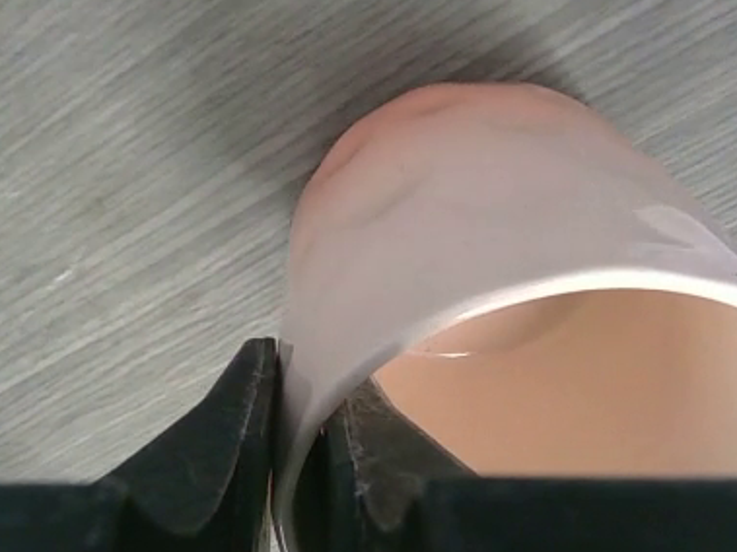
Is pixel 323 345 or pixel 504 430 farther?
pixel 504 430

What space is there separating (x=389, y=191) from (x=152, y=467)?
68mm

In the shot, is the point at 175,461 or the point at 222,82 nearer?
the point at 175,461

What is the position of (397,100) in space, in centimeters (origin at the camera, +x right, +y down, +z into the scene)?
(0.6, -3.9, 17.1)

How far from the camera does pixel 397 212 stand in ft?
0.41

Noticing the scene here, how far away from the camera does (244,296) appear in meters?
0.20

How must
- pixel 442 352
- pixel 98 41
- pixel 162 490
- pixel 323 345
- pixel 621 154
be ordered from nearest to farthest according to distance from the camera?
1. pixel 162 490
2. pixel 323 345
3. pixel 621 154
4. pixel 98 41
5. pixel 442 352

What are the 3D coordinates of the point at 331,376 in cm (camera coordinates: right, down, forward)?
(-0.5, 1.4, 10.4)

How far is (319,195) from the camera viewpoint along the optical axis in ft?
0.52

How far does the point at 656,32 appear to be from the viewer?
0.17 metres

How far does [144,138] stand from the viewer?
0.566 feet

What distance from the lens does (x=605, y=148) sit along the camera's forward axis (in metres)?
0.14

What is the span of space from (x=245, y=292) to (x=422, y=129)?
0.249 feet

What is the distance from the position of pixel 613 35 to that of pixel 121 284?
0.13 meters

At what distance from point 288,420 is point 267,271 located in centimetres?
9.1

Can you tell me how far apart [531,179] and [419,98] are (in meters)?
0.05

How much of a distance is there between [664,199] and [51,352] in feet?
0.53

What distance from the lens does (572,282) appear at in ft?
0.32

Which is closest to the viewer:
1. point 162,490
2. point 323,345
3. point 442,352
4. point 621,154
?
point 162,490

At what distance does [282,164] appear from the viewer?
7.11 inches

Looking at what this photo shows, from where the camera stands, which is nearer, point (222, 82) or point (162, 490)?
point (162, 490)

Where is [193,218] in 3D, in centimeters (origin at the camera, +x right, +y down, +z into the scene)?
(-4.3, -1.4, 18.6)

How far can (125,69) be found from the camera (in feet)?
0.53
